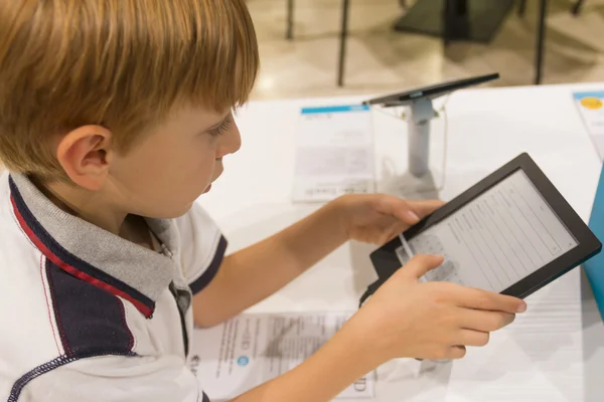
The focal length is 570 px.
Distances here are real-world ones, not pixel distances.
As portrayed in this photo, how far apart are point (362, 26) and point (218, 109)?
1.97m

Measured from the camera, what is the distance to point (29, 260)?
19.5 inches

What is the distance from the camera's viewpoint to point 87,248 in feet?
1.70

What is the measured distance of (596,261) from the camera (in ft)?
2.21

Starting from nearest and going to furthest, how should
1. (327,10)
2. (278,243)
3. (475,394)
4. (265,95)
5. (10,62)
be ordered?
(10,62) < (475,394) < (278,243) < (265,95) < (327,10)

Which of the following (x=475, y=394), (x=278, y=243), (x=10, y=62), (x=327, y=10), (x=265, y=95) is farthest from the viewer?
(x=327, y=10)

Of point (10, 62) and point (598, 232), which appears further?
point (598, 232)

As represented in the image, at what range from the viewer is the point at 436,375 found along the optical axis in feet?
2.18

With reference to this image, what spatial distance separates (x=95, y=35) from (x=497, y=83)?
1762 mm

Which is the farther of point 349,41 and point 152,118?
point 349,41

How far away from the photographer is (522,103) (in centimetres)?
101

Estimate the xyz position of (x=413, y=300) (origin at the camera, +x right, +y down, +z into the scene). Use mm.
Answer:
(116, 105, 594)

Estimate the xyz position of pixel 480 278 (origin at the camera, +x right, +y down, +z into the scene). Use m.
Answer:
(0.20, 0.09, 0.64)

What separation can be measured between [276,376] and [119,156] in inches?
13.7

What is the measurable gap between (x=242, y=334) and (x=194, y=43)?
1.39 feet

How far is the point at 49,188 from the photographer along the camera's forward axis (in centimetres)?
54

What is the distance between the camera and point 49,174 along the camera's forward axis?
508 millimetres

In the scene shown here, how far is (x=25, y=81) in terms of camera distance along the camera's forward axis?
16.5 inches

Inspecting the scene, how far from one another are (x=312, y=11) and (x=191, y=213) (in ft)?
6.28

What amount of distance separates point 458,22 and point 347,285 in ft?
5.71

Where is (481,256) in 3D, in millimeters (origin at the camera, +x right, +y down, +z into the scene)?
(206, 64, 652)

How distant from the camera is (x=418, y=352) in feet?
1.98

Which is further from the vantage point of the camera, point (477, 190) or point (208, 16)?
point (477, 190)
